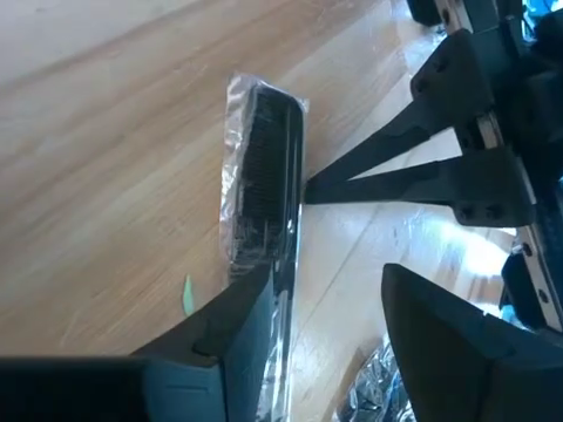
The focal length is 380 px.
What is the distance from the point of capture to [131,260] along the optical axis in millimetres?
102

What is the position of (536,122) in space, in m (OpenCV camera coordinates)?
(0.086, -0.030, 0.124)

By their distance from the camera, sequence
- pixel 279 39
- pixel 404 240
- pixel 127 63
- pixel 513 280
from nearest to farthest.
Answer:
pixel 127 63 < pixel 279 39 < pixel 513 280 < pixel 404 240

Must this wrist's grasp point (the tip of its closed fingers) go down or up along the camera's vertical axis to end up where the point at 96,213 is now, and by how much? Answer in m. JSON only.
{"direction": "up", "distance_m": 0.019}

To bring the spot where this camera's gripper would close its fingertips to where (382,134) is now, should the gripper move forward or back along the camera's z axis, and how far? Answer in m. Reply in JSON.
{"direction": "forward", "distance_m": 0.033}

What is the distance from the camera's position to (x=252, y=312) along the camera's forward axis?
7.4 cm

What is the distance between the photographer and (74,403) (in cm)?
3.6

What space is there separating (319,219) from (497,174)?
0.234ft

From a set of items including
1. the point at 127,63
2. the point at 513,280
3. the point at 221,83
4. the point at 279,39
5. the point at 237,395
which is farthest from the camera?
the point at 513,280

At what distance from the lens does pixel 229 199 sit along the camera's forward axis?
0.13m

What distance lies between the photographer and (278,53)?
14.6 centimetres

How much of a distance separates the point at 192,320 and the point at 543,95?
0.13m

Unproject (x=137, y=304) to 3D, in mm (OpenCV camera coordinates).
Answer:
(-39, 25, 104)

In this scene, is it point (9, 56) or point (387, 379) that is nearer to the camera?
point (9, 56)

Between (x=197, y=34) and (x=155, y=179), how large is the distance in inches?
1.88

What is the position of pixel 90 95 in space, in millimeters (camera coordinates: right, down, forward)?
(-46, -28, 95)

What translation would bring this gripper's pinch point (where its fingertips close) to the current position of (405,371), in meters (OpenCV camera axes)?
(0.014, 0.018, -0.021)

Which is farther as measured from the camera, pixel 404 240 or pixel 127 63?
pixel 404 240

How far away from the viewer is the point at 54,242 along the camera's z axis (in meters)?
0.09

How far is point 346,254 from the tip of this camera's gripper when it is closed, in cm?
7.5

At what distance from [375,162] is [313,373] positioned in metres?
0.09

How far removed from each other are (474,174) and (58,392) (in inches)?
5.31

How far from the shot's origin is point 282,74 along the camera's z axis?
5.81 inches

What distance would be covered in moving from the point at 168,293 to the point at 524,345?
0.09 metres

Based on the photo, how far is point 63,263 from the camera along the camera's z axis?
0.296ft

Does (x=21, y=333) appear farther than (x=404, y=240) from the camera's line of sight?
No

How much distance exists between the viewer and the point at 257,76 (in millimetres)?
138
